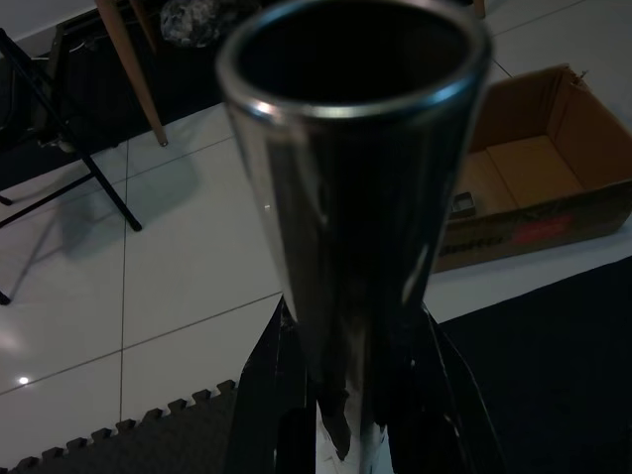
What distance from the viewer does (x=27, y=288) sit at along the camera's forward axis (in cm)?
112.7

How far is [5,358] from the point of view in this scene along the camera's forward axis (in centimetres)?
101.2

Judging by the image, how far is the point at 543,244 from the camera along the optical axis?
2.625 feet

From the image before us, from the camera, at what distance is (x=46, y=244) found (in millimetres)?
1203

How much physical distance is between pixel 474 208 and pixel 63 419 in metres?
1.023

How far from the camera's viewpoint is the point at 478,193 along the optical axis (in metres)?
0.913

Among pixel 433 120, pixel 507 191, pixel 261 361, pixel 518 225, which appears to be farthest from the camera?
pixel 507 191

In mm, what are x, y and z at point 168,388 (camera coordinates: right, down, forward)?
(-319, 328, 863)

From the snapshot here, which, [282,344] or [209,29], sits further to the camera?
[209,29]

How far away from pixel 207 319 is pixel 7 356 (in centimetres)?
55.1

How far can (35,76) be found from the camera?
1083 mm

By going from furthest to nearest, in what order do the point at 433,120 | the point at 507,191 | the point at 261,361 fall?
the point at 507,191, the point at 261,361, the point at 433,120

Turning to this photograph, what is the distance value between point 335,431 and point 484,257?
2.665 feet

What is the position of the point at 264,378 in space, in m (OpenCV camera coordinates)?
(-0.008, 0.023, 0.066)

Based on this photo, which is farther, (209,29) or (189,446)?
(209,29)

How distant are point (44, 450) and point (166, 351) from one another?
1.040ft

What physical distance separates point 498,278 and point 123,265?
0.928 meters

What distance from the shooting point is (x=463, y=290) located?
0.824 m

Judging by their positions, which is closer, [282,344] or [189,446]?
[282,344]

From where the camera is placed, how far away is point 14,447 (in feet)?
2.883

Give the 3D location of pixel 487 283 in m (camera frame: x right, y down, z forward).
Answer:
(0.353, 0.097, 0.820)

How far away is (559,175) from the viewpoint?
35.01 inches

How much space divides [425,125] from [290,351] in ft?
0.141
